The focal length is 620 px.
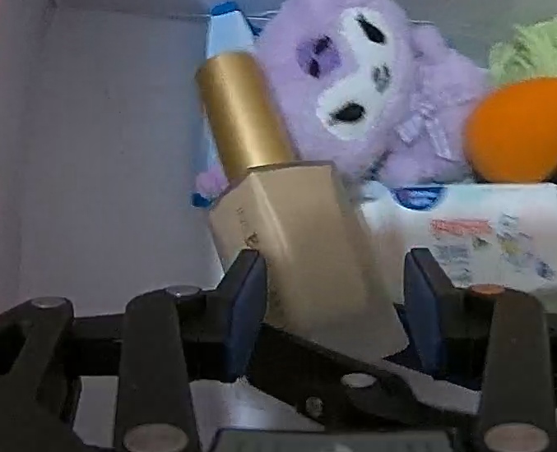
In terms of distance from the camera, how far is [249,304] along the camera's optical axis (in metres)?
0.13

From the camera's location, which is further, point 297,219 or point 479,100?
point 479,100

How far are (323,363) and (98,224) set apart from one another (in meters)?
0.11

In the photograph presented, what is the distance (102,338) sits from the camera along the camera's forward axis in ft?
0.32

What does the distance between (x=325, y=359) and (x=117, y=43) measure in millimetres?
163

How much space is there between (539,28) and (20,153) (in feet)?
0.72

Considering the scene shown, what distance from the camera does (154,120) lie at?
0.23 meters

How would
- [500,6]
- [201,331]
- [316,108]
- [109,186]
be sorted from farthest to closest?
[500,6] > [109,186] > [316,108] > [201,331]

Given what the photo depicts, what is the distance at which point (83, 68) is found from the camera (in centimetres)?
23.1

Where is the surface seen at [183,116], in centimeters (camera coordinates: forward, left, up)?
(23.9, 3.8, 4.3)

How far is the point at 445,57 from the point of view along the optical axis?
0.23 m

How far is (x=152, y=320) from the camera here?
0.310 feet

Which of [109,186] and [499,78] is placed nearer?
[109,186]

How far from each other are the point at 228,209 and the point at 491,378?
0.395 ft

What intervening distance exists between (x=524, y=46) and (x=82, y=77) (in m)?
0.18

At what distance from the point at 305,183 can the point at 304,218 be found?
10 millimetres

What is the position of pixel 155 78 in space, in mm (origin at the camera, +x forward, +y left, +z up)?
(240, 50, 58)

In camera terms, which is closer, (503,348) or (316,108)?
(503,348)

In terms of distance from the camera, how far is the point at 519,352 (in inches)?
3.19

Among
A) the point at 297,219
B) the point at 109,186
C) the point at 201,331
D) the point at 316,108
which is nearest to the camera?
the point at 201,331

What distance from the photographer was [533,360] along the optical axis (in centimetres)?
7.9

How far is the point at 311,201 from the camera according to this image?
17.8 cm

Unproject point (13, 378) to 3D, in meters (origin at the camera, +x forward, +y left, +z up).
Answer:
(0.075, 0.035, -0.021)
